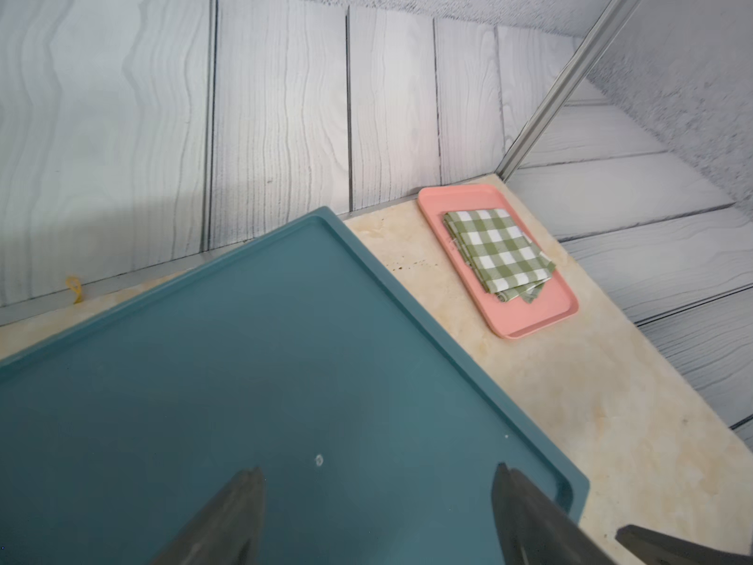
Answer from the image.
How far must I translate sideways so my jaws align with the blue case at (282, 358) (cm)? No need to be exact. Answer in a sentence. The left/right gap between the gripper fingers and the blue case at (282, 358) measures 4 cm to the left.
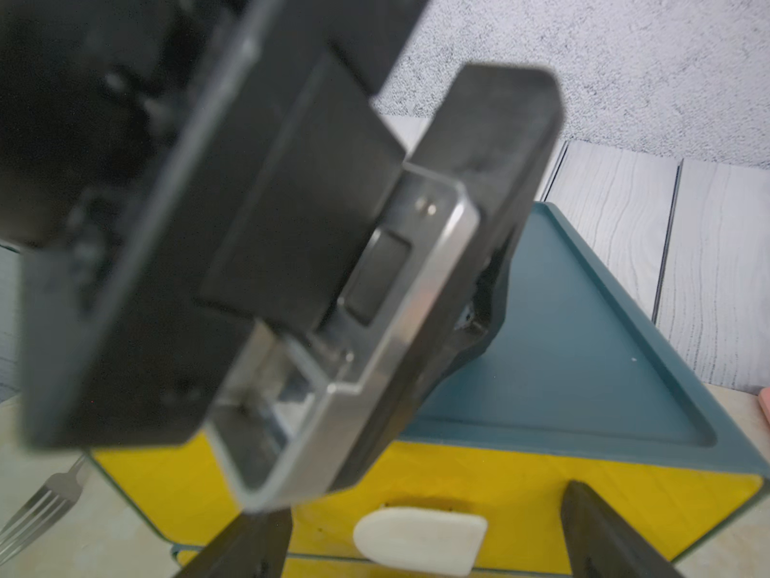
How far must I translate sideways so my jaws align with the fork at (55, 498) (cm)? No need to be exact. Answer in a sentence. The left/right gap between the gripper fingers and the fork at (55, 498) measures 30 cm to the left.
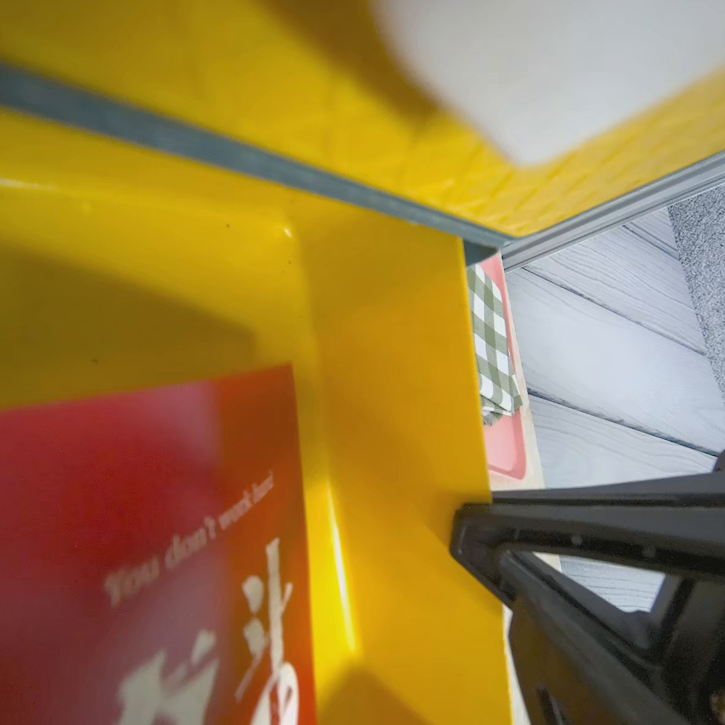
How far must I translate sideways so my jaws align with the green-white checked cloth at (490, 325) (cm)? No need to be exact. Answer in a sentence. The left/right gap between the gripper fingers and the green-white checked cloth at (490, 325) measures 19 cm to the right.
